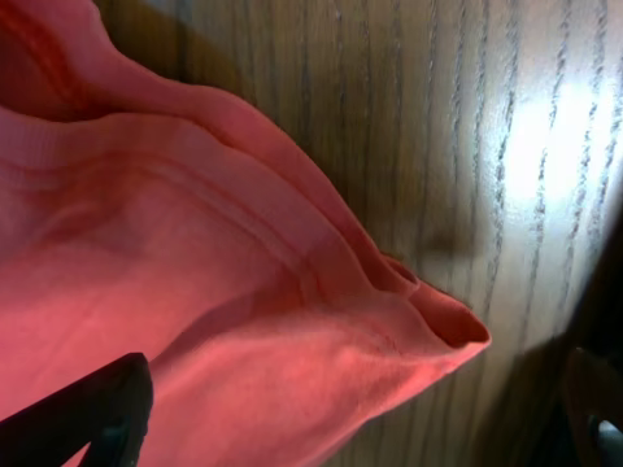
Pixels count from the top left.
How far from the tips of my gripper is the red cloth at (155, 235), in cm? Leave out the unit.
6.8

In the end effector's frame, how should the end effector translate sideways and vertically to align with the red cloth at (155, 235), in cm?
5.5 left / 2.2 up

